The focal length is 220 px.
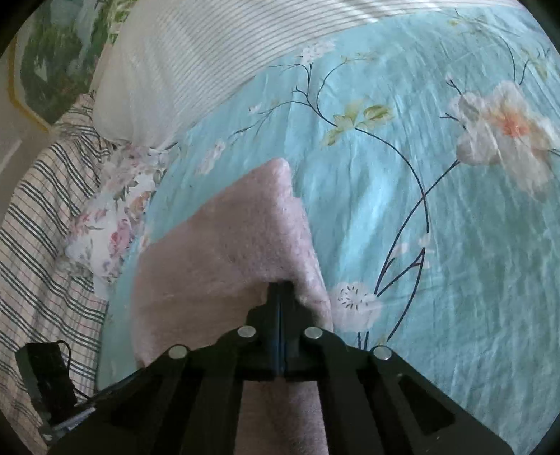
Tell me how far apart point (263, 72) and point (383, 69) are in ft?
0.733

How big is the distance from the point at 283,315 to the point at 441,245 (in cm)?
9.3

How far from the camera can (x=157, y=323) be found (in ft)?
0.499

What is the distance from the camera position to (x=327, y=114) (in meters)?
0.198

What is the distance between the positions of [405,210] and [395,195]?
1.3cm

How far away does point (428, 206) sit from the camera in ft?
0.374

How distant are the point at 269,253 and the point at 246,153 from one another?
0.595ft

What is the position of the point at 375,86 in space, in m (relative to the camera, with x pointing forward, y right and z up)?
(0.173, 0.095, 0.142)

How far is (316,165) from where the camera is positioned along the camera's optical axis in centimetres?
18.3

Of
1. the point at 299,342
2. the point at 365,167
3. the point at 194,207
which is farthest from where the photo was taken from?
the point at 194,207

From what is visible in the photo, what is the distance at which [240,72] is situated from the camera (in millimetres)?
336

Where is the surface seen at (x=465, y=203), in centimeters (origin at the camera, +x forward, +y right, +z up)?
(9.6, 11.0, 1.5)

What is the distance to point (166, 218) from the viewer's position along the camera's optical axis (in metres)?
0.356

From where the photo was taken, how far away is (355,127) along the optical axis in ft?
0.567

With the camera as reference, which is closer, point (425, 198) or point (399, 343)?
point (399, 343)

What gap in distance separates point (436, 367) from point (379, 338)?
0.117ft

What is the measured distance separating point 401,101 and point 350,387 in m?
0.207

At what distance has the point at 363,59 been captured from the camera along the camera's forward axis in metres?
0.194

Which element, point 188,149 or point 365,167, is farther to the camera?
point 188,149

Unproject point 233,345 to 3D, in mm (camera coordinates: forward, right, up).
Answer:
(74, -18, -45)

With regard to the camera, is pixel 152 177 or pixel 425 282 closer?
pixel 425 282

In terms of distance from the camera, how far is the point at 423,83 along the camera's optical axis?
137 mm

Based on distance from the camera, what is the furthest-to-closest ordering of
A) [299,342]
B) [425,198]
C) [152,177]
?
[152,177] → [425,198] → [299,342]
